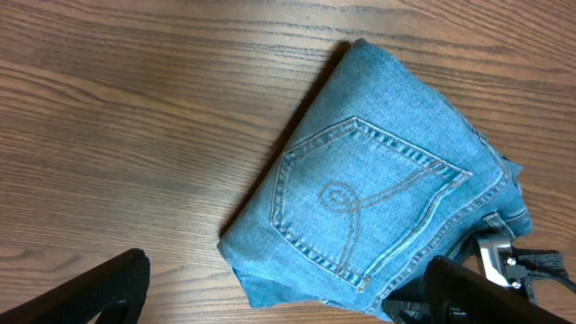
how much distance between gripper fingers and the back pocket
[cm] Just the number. 15.0
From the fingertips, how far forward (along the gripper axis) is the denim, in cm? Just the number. 13.3
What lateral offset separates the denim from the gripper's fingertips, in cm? right: 8.1
